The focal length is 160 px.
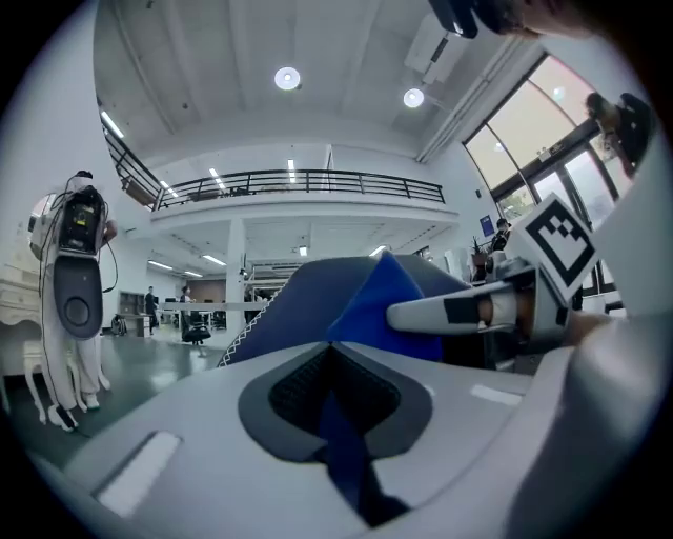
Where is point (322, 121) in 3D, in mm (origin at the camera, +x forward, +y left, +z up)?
(3513, 286, 4122)

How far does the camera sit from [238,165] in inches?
180.42

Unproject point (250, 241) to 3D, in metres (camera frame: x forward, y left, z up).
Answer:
(4.268, 2.365, 0.767)

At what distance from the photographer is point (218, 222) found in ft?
8.797

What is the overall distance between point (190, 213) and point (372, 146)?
15.929 feet

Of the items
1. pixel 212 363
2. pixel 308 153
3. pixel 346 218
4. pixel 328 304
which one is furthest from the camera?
pixel 308 153

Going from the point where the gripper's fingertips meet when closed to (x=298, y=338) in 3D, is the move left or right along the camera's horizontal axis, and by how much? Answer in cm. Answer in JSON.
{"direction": "left", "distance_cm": 5.3}

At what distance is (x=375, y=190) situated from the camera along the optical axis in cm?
355.7

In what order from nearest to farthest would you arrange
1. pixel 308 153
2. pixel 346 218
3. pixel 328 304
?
1. pixel 328 304
2. pixel 346 218
3. pixel 308 153

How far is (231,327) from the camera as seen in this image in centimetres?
223.9

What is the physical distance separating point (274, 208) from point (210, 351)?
8.970 feet

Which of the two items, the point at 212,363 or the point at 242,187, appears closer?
the point at 212,363

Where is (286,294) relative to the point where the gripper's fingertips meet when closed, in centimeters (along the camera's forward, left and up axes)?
(13.3, 8.0, 1.2)

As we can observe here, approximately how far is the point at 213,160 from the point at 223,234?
11.028 ft

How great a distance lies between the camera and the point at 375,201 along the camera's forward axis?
122.61 inches

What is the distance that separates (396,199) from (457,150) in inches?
104.85

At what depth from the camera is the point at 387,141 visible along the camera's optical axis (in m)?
3.889

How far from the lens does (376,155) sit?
3933 millimetres

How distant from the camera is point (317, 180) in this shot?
135.01 inches

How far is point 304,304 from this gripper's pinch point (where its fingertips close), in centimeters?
13.0

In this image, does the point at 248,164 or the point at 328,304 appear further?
the point at 248,164

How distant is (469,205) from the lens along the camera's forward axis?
3.144m

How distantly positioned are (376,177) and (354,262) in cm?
412.1

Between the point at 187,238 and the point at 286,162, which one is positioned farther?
the point at 286,162

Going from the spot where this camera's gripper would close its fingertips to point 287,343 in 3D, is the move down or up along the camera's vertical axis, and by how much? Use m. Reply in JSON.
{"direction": "down", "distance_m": 0.044}

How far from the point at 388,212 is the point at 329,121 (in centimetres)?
324.9

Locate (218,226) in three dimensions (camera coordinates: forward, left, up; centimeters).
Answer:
(286.7, 240.7, 86.9)
